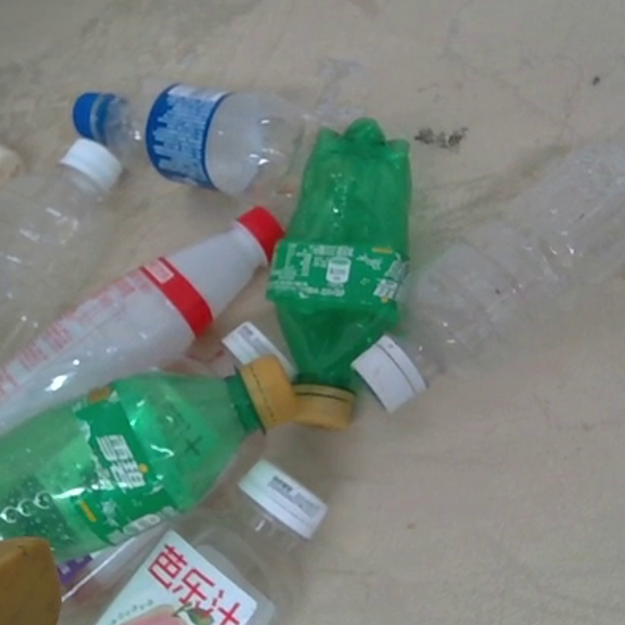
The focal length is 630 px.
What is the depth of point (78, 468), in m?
0.229
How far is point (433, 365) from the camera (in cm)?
28.4
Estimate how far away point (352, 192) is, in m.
0.324
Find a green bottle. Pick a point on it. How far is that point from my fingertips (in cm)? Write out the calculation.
Where the fingertips would meet: at (367, 570), depth ≈ 9.4 cm
Green bottle: at (118, 460), depth ≈ 23.1 cm
Forward = object depth − fingertip depth = 23.1 − 9.4 = 13.7 cm
Right of the fingertips ≈ -9.1 cm
Down from the fingertips ≈ 0.9 cm
Distance = √(forward² + right² + down²) = √(13.7² + (-9.1)² + 0.9²) = 16.5 cm
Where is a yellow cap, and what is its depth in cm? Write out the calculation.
Location: (325, 405)
Opposite edges: (319, 427), (325, 385)
Size in the image = √((325 − 319)² + (427 − 385)²) = 42 px
Actual size ≈ 2.0 cm
Depth = focal length × actual size ÷ size in the image = 630 × 2.0 ÷ 42 = 30.0 cm
